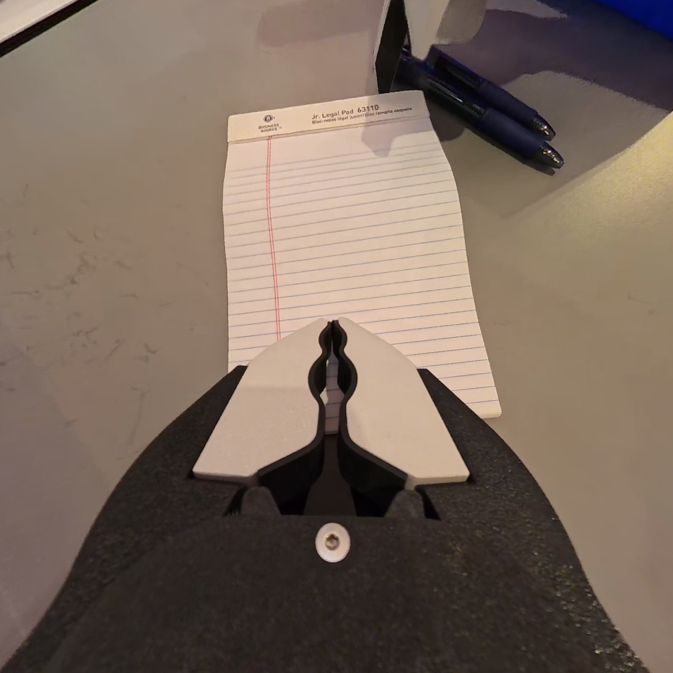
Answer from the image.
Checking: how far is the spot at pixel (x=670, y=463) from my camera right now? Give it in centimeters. 12.6 cm.
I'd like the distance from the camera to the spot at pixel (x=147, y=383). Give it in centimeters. 14.8 cm.
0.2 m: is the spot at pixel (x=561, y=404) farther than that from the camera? No.
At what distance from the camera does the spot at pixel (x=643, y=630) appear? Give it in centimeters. 11.1 cm.
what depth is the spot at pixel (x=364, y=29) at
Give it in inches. 8.4 in.
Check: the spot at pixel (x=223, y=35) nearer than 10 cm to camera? No.
